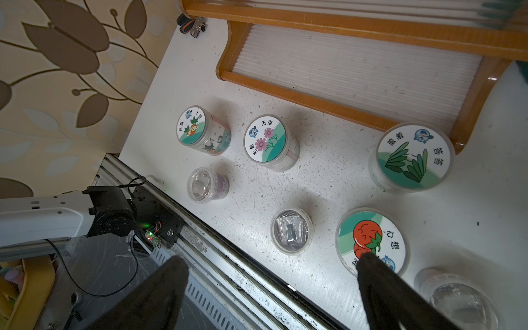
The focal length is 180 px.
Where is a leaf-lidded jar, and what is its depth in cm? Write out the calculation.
Location: (414, 154)
Opposite edges: (411, 191), (412, 122)
Size in pixels = √((412 − 411)² + (191 − 122)²) = 69 px
Physical size ≈ 8.3 cm
Distance = focal length × physical size ÷ size in pixels = 180 × 8.3 ÷ 69 = 21.7 cm
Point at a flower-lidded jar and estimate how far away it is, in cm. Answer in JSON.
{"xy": [265, 139], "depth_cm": 31.2}
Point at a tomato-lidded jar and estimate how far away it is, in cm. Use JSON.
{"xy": [371, 240], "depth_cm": 22.9}
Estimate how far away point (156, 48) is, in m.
0.639
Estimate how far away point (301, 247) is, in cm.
28.4
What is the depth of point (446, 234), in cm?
27.0
